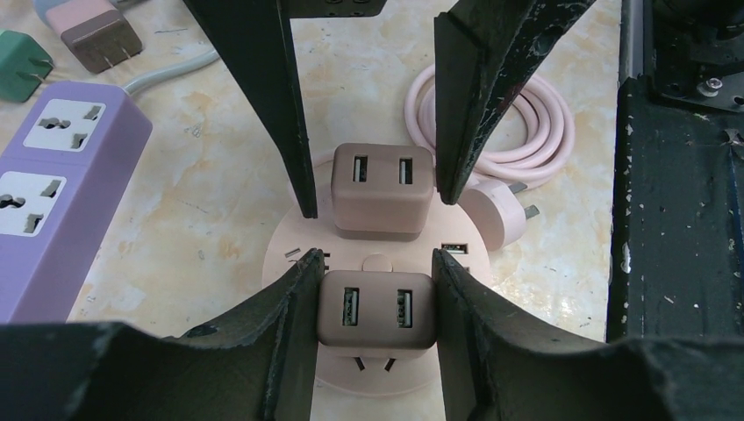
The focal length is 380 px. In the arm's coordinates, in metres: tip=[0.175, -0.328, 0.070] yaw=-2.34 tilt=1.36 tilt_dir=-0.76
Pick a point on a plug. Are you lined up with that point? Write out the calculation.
Plug: at (26, 65)
Spot straight below the gripper: (381, 298)
Gap right in the image ≈ -0.233 m
Gap up in the image ≈ 0.149 m
Image right, in the arm's axes = (cos(yaw), sin(yaw)) = (cos(-2.34), sin(-2.34)) = (-0.696, -0.718)
Image up, in the arm's axes = (-sin(yaw), cos(yaw)) = (0.718, -0.696)
Move = gap right · image right + gap up · image up = -0.233 · (-0.696, -0.718) + 0.149 · (0.718, -0.696) = (0.269, 0.064) m
Goal = tip + move = (0.175, -0.328) + (0.269, 0.064) = (0.444, -0.264) m
Distance to move = √(0.269² + 0.064²) = 0.277 m
Lined up (within 0.02 m)? 0.277 ≥ 0.02, so no
